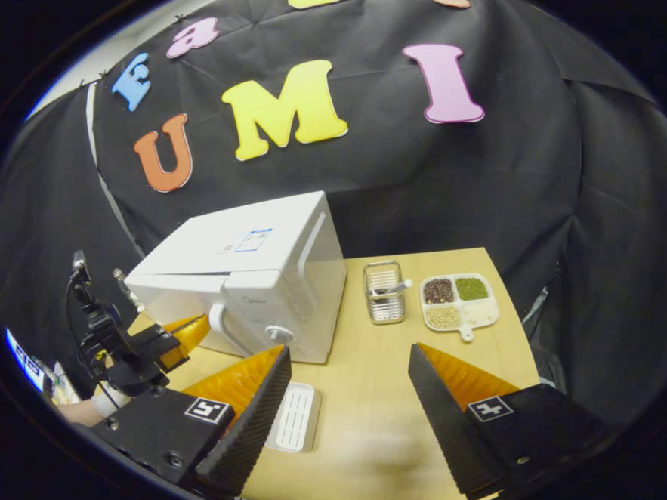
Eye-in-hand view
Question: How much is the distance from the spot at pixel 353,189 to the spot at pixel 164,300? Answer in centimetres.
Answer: approximately 58.1 cm

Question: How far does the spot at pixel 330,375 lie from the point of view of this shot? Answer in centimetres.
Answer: approximately 38.9 cm

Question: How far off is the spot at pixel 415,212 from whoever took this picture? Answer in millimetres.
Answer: approximately 685 mm

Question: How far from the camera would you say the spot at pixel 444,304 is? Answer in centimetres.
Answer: approximately 45.5 cm

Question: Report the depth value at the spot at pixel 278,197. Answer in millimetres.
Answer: approximately 749 mm

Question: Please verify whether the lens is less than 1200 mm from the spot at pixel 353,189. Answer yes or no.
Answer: yes

